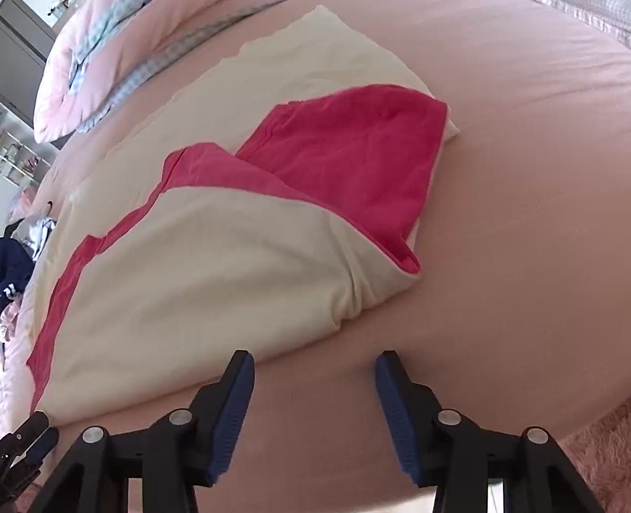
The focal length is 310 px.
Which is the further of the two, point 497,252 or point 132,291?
point 132,291

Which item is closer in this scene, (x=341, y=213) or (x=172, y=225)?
(x=341, y=213)

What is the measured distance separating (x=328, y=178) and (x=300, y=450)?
0.440 feet

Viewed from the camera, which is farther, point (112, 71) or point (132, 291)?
point (112, 71)

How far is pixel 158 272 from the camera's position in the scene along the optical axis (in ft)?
0.612

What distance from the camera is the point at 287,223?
0.147m

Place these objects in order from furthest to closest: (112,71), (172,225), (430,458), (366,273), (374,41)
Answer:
(112,71)
(374,41)
(172,225)
(366,273)
(430,458)

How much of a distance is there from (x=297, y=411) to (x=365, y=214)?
95 millimetres

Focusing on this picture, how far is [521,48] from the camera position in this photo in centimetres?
17.2

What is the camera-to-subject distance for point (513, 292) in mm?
110

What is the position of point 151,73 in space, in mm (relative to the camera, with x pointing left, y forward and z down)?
(447, 650, -510)

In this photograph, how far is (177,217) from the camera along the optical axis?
7.55 inches

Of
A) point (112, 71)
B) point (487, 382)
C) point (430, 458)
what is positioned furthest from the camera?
point (112, 71)

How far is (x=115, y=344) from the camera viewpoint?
7.23 inches

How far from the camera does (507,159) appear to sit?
0.451ft

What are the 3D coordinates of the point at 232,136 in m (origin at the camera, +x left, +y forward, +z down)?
(0.073, 0.254, -0.108)

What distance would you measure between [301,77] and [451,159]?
0.181 m

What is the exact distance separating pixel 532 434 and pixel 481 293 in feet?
0.223

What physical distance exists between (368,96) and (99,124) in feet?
3.101

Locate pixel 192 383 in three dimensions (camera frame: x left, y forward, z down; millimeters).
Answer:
(69, 151, 69)

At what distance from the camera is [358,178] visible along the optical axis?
0.496 feet

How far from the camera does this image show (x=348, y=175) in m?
0.155

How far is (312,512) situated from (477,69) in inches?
11.56
